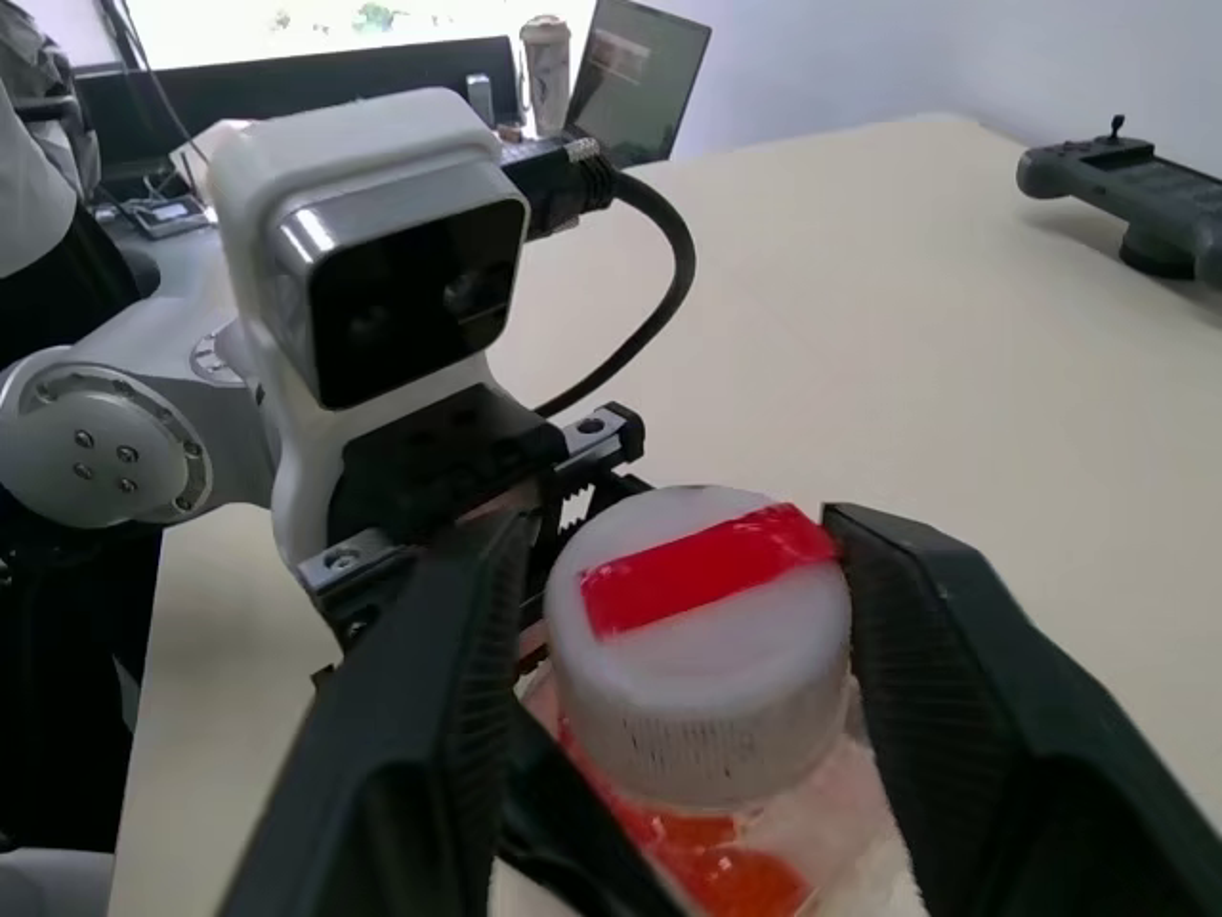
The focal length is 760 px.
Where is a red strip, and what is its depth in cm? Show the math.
Location: (646, 587)
Opposite edges: (587, 608), (818, 527)
Span in the image = sqrt((818 - 587)^2 + (608 - 527)^2) = 245 px
Real span: about 3.2 cm
Depth = focal length * real span / span in the image = 760 * 3.2 / 245 = 9.9 cm
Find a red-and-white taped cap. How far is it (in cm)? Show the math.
Location: (697, 602)
Opposite edges: (696, 488), (696, 807)
Span in the image = 807 - 488 = 319 px
Real span: about 4.3 cm
Depth = focal length * real span / span in the image = 760 * 4.3 / 319 = 10.2 cm
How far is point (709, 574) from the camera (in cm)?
9.6
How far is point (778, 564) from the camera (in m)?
0.096
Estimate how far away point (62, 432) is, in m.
0.210
